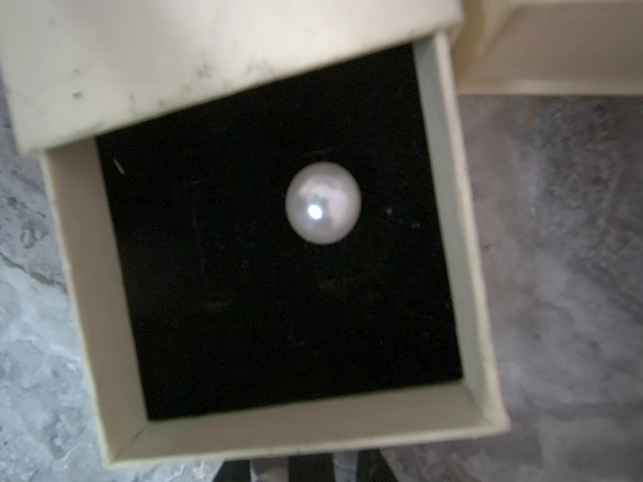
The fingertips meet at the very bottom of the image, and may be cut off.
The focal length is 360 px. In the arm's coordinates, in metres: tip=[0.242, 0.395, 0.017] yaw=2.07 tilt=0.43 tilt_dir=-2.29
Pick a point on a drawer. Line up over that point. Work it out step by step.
Drawer: at (594, 22)
Going straight down, the gripper lands at: (311, 457)
Gap right in the picture ≈ 0.048 m
Gap up in the picture ≈ 0.088 m
Picture right, in the arm's axes = (cos(yaw), sin(yaw)) = (cos(2.07), sin(2.07)) = (-0.479, 0.878)
Picture up, in the arm's axes = (-sin(yaw), cos(yaw)) = (-0.878, -0.479)
Move = gap right × picture right + gap up × picture up = 0.048 × (-0.479, 0.878) + 0.088 × (-0.878, -0.479) = (-0.100, 0.000) m
New position = tip + move = (0.242, 0.395) + (-0.100, 0.000) = (0.142, 0.395) m
Length of the move = √((-0.100)² + 0.000²) = 0.100 m
Already lined up (within 0.02 m)? 0.100 ≥ 0.02, so no
